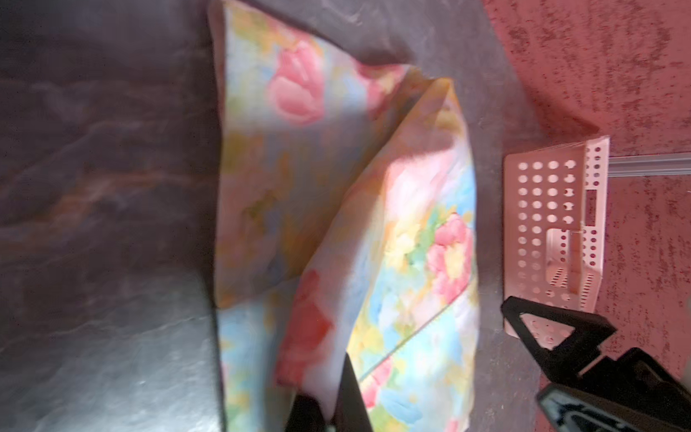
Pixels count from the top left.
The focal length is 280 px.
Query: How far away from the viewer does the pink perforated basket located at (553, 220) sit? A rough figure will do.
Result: 35 centimeters
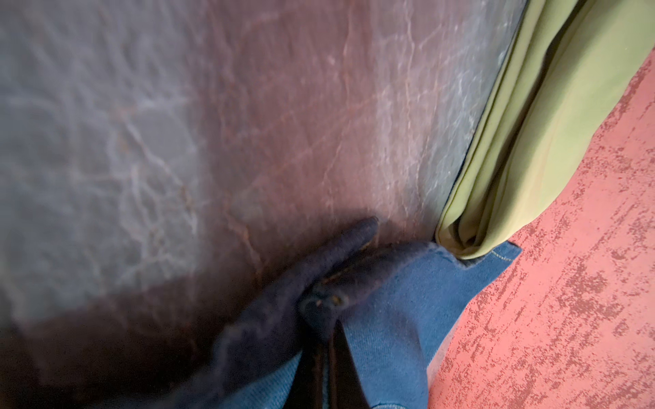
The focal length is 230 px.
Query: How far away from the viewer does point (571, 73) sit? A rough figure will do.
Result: 11 centimeters
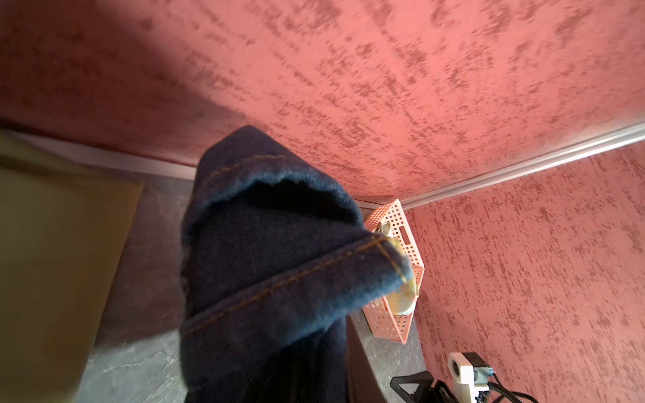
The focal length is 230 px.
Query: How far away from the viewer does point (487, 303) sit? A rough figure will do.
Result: 75 centimeters
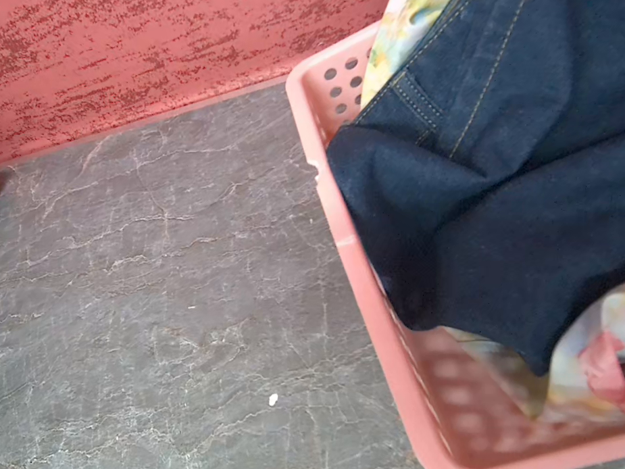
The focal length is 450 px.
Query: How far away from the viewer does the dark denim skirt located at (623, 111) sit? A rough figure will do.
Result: 27 centimeters
